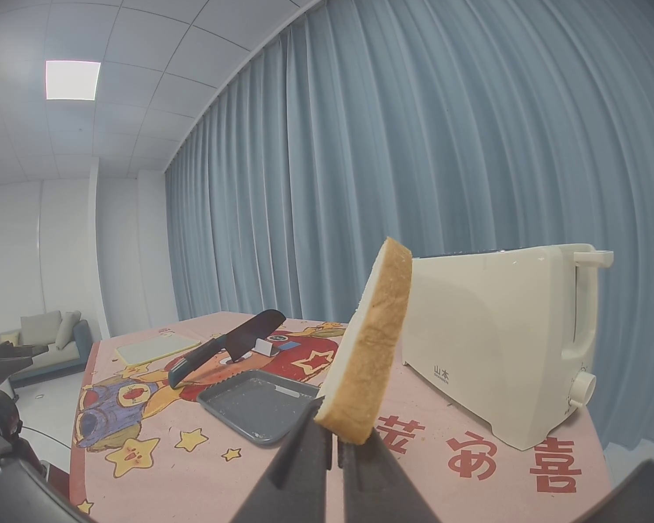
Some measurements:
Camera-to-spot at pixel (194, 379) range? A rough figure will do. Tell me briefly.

The spot at pixel (194, 379) sits 32 cm from the camera.

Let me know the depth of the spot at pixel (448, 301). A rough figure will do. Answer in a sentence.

Seen from the camera, the spot at pixel (448, 301) lies at a depth of 20 cm.

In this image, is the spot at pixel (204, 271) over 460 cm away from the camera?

nope

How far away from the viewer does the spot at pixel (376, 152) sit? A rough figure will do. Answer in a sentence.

From the viewpoint of this photo, the spot at pixel (376, 152) is 99 cm away.

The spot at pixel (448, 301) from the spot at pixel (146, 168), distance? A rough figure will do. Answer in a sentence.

The real-world distance between the spot at pixel (448, 301) and the spot at pixel (146, 168) is approximately 454 cm.

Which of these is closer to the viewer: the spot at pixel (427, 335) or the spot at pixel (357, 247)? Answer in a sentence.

The nearer to the camera, of the spot at pixel (427, 335) and the spot at pixel (357, 247), is the spot at pixel (427, 335).

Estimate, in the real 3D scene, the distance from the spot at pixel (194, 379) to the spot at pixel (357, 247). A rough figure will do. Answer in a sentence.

Going straight from the spot at pixel (194, 379) to the spot at pixel (357, 247) covers 91 cm.

